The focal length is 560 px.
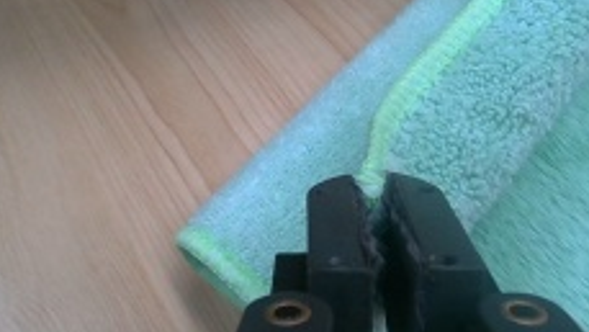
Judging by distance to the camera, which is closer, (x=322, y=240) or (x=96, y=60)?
(x=322, y=240)

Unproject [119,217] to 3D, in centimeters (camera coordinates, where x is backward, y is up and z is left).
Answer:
(-17.7, -1.6, 5.5)

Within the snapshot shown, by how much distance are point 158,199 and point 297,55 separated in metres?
0.073

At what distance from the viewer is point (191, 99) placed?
0.659ft

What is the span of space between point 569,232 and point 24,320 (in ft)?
0.528

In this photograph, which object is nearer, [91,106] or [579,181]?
[579,181]

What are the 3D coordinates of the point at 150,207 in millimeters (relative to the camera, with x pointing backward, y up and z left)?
(-179, -13, 45)

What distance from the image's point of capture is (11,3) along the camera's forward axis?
235mm

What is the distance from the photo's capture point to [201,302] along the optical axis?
0.160 m

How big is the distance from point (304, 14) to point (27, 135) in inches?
4.32

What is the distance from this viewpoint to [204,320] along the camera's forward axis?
6.20 inches

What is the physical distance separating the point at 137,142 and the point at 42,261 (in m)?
0.048

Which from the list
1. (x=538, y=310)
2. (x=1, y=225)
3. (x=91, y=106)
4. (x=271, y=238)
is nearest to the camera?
(x=538, y=310)

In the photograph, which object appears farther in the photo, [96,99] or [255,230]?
[96,99]

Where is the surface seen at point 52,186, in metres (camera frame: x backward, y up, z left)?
(-0.186, -0.007, 0.079)

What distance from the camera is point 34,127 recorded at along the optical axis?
200 mm

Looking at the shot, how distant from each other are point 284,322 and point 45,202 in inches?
5.43

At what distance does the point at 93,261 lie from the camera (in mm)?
170

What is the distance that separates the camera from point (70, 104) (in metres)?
0.204

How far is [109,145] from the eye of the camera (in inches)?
7.59

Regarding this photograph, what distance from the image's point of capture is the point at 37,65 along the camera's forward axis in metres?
0.215

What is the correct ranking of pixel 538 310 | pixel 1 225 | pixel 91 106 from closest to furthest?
1. pixel 538 310
2. pixel 1 225
3. pixel 91 106

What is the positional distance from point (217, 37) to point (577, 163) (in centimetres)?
13.5
